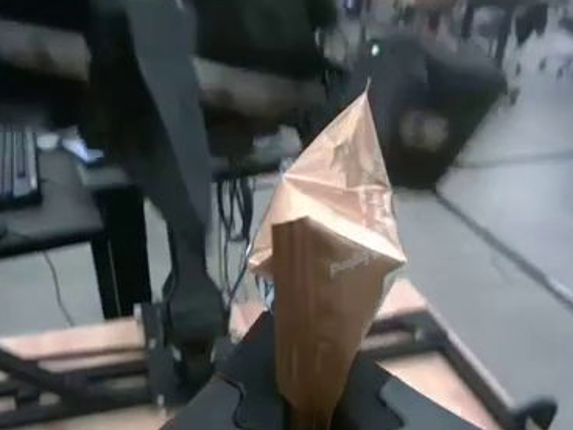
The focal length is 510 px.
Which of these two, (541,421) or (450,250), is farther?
(450,250)

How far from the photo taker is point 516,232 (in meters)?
2.790

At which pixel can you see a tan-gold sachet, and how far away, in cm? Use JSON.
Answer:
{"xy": [329, 271], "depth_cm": 7.3}

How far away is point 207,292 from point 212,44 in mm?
459

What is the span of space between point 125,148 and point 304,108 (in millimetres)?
71

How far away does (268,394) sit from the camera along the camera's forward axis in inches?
2.69

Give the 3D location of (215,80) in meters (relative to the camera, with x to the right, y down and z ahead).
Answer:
(-0.026, -0.049, 0.186)

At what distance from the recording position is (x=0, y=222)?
2.875ft

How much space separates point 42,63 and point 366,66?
11.1cm

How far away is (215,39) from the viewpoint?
184 millimetres

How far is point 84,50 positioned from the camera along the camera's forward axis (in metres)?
0.165

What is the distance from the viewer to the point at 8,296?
2.048 m

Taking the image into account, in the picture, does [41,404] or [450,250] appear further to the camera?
[450,250]

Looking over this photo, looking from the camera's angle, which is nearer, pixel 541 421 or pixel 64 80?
pixel 64 80

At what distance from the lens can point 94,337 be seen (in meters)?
0.737

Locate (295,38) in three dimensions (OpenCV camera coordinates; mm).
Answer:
(2, -66, 192)

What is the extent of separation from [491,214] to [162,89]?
3.043 m

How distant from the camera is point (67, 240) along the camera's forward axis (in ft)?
2.950
